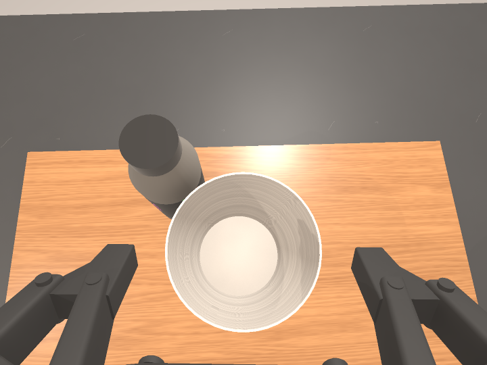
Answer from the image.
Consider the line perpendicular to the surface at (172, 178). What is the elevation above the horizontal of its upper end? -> Roughly 20 deg
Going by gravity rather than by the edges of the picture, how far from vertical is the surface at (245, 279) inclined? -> Roughly 90 deg
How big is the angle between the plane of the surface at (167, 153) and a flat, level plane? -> Roughly 0 deg
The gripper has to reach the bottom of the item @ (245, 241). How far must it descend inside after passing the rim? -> Roughly 4in
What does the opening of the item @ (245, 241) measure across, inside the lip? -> Roughly 3in
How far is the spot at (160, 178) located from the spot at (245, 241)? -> Roughly 5in
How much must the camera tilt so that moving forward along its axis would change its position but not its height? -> Roughly 74 deg
